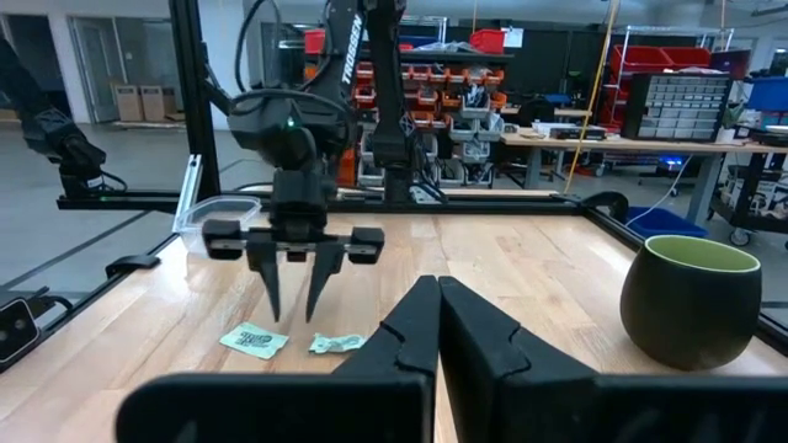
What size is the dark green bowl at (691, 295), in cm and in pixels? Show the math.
Real size: about 12.2 cm
Edge pixels: (676, 367), (704, 241)
Apparent size = sqrt((704 - 676)^2 + (367 - 241)^2) = 129 px
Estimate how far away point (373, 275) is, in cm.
52.5
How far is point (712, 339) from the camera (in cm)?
33.5
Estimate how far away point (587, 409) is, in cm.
3.5
